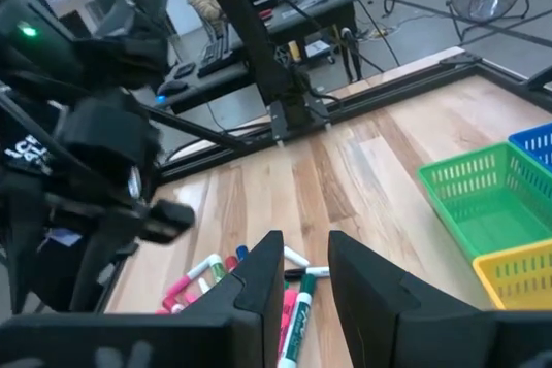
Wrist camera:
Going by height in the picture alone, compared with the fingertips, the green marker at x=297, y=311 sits lower.
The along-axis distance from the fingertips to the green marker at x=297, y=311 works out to 7.8 inches.
